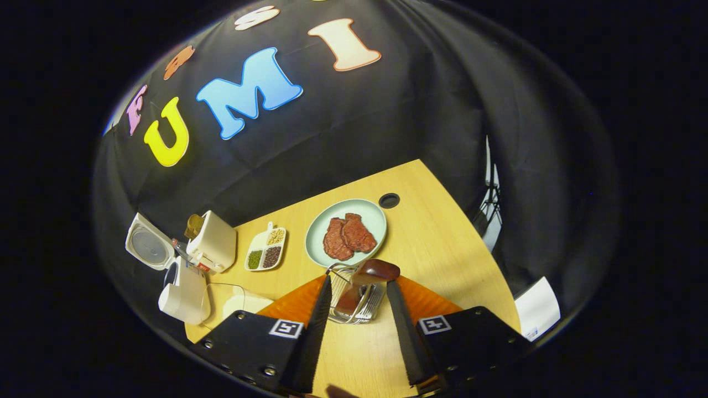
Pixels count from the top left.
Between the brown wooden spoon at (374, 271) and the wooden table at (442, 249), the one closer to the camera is the brown wooden spoon.
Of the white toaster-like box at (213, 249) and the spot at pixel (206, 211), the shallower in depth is the white toaster-like box at (213, 249).
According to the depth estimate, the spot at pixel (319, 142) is 56 cm from the camera.
